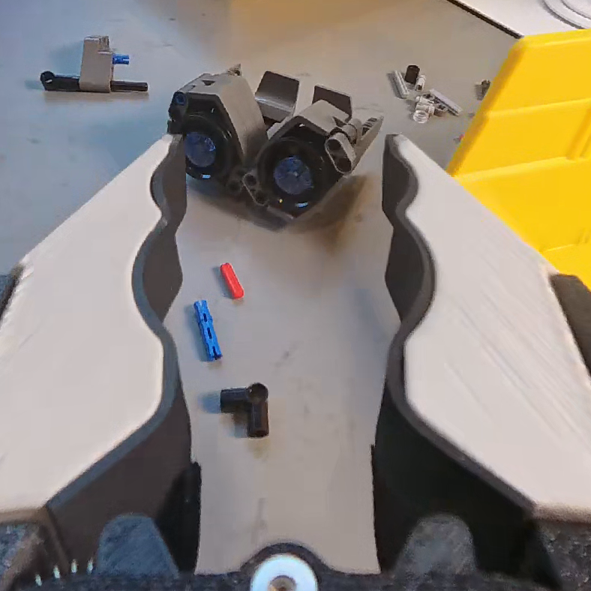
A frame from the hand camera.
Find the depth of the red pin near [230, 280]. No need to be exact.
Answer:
0.24 metres
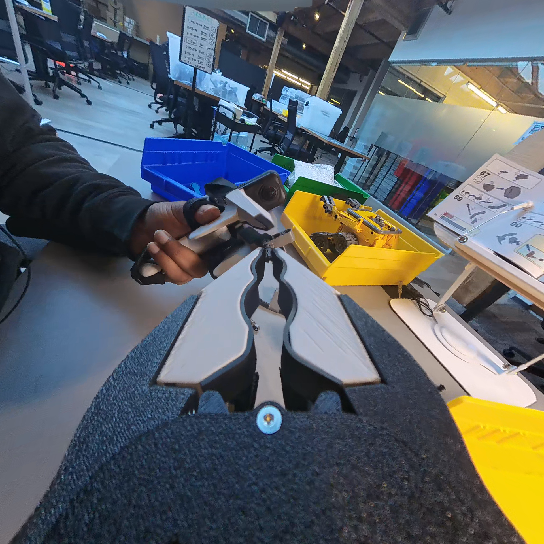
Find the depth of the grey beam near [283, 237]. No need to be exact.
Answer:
0.16 metres
